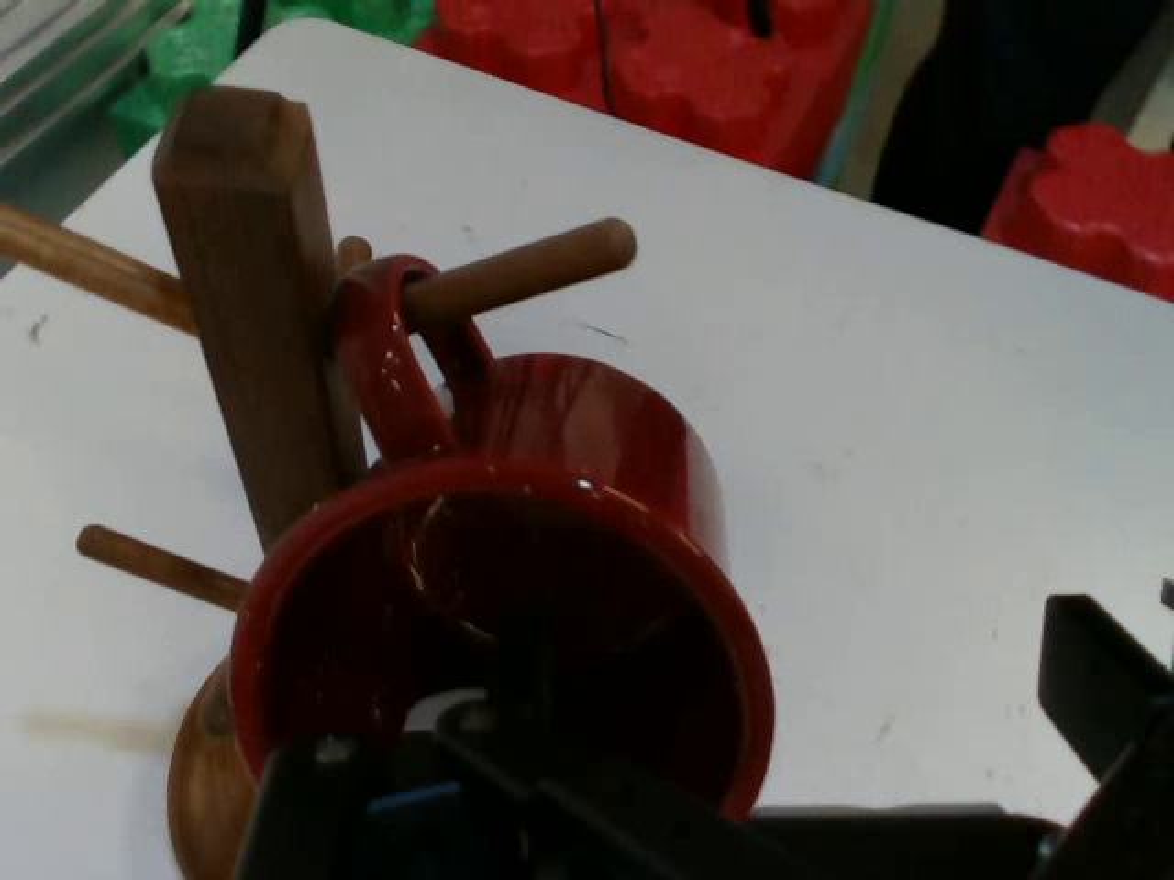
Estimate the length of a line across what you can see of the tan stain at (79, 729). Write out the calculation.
Actual span ≈ 6.1 cm
Edge pixels: (21, 722), (174, 741)
Apparent span = √((174 − 21)² + (741 − 722)²) = 154 px
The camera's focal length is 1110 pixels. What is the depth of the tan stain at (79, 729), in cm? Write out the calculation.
Depth = focal length × actual span ÷ apparent span = 1110 × 6.1 ÷ 154 = 44.0 cm
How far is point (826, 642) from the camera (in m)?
0.491
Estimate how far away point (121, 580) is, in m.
0.488
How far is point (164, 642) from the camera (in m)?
0.472
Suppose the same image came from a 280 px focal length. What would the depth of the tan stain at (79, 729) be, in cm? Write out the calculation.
Depth = focal length × actual span ÷ apparent span = 280 × 6.1 ÷ 154 = 11.1 cm
